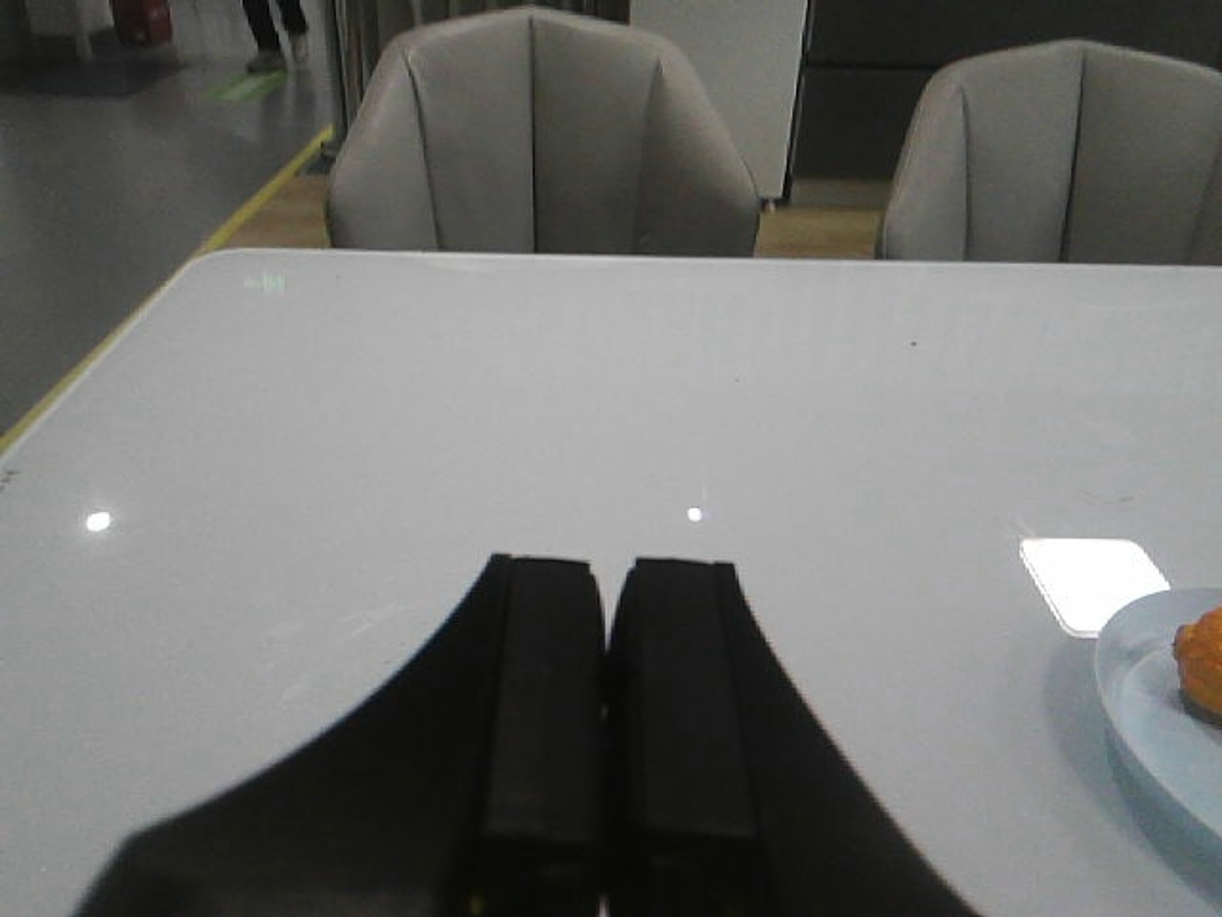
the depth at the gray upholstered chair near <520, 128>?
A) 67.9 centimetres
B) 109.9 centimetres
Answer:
B
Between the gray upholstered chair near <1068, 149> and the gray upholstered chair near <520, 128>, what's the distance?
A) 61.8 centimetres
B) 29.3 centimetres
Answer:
A
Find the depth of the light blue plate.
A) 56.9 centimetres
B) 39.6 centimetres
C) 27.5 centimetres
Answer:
B
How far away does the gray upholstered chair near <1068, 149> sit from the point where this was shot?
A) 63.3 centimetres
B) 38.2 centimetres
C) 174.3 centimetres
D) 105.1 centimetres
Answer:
D
